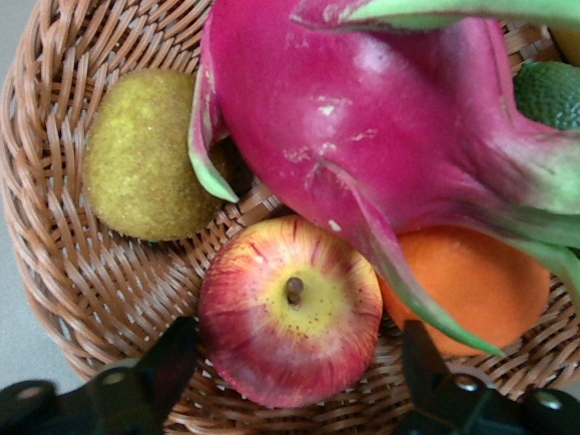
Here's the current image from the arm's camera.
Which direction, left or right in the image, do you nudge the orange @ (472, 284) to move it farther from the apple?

right

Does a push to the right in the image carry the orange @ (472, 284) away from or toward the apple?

away from

